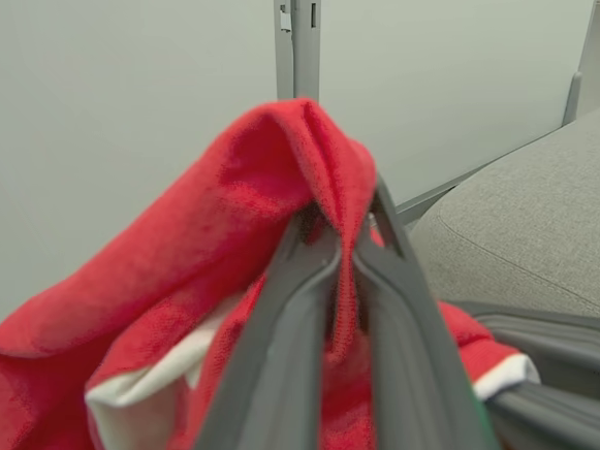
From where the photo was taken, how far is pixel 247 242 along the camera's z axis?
9.9 cm

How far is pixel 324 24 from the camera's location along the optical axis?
0.721 metres

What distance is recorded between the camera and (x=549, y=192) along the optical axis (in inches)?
20.44

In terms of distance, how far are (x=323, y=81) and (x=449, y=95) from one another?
1.121 feet

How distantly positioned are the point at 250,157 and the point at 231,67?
60.9cm

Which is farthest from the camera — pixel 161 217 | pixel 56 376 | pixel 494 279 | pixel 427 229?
pixel 427 229

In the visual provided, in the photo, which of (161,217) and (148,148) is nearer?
(161,217)

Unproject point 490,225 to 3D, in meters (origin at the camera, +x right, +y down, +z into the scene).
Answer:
(0.191, 0.001, 0.503)

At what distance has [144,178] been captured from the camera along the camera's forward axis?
2.145ft

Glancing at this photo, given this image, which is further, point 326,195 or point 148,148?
point 148,148

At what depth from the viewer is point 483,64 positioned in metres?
1.014

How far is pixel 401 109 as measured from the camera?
909 millimetres

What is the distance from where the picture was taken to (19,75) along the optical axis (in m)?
0.515

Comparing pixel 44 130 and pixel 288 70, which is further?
pixel 288 70

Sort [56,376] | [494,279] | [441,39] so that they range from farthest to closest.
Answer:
[441,39] → [494,279] → [56,376]

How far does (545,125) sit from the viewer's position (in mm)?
1300

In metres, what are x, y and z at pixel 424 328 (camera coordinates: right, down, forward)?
(0.017, 0.014, 0.072)

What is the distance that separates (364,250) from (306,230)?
0.011 m

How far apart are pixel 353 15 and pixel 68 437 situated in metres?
0.729

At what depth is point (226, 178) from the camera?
0.092 meters

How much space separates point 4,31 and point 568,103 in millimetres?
1343

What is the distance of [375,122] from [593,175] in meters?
0.415

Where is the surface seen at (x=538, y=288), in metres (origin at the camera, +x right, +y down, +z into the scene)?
(0.212, 0.057, 0.449)
